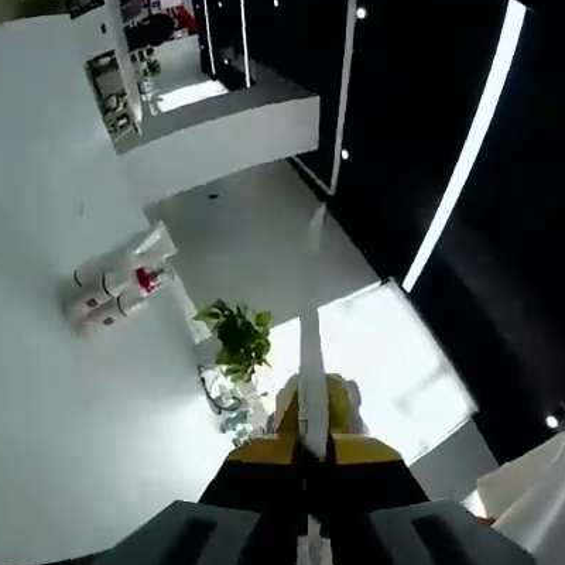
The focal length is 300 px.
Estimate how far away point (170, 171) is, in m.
2.60
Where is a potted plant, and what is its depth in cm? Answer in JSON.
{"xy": [242, 331], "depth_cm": 126.0}
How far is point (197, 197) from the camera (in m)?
3.56
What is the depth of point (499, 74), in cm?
96.8
